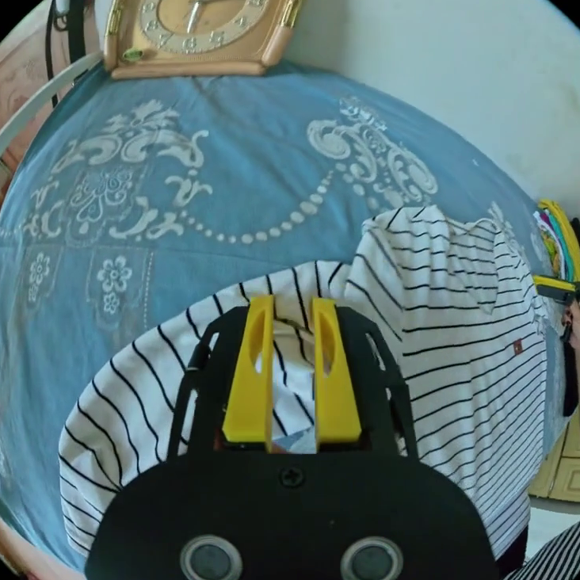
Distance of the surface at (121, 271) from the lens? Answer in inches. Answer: 7 inches
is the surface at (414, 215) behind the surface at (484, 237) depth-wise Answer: Nope
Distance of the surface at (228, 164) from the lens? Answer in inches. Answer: 10 inches
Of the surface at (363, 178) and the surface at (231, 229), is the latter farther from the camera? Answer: Nope
